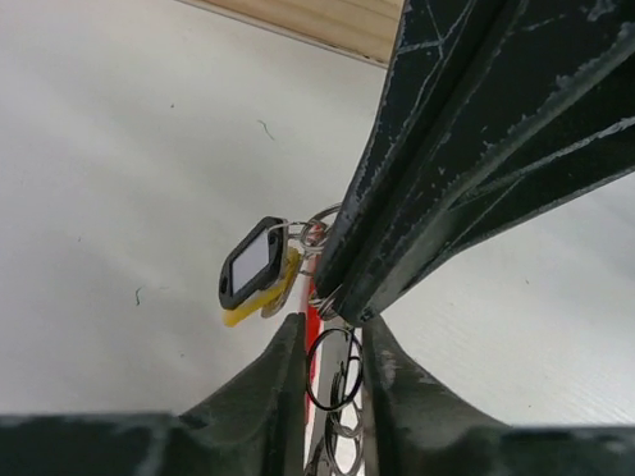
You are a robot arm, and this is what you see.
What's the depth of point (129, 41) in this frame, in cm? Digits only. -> 32.5
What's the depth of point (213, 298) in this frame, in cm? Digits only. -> 25.9
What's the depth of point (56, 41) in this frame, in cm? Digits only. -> 30.8
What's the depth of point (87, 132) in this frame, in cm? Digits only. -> 28.5
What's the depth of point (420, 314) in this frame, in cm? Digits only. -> 29.1
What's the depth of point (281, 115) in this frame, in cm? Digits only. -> 33.3
